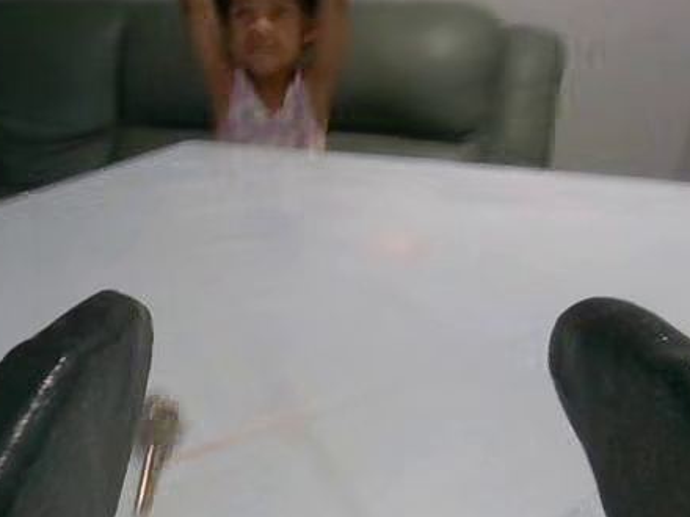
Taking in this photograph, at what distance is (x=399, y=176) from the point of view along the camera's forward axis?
884 mm

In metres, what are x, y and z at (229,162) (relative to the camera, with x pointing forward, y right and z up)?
(0.867, -0.158, 0.132)

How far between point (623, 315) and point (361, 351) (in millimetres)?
273

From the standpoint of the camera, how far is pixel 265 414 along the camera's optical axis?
293 mm

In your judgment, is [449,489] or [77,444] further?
[449,489]

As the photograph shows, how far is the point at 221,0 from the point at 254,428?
94.8 cm

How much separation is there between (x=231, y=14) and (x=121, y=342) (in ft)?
3.37

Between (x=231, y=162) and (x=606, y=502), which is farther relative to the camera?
(x=231, y=162)

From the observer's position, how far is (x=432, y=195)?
2.771 feet

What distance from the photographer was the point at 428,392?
12.69 inches

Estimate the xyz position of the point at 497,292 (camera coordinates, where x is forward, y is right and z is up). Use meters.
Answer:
(0.455, 0.107, -0.024)

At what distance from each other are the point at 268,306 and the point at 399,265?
0.13 m

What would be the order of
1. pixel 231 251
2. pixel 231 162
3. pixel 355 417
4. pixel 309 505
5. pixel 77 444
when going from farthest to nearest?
1. pixel 231 162
2. pixel 231 251
3. pixel 355 417
4. pixel 309 505
5. pixel 77 444

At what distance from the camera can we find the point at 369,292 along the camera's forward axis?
44.3cm

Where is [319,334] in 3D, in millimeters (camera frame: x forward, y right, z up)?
(378, -16, -45)

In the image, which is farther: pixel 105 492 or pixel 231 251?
pixel 231 251

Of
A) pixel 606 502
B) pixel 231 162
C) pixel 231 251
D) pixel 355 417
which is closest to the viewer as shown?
pixel 606 502

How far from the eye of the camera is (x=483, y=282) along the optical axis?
0.47m

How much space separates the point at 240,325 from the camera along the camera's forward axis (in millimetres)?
383

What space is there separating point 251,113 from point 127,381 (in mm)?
992

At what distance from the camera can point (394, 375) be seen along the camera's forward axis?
1.102ft

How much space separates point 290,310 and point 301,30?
71.7 centimetres

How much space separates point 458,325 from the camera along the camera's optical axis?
1.314 feet
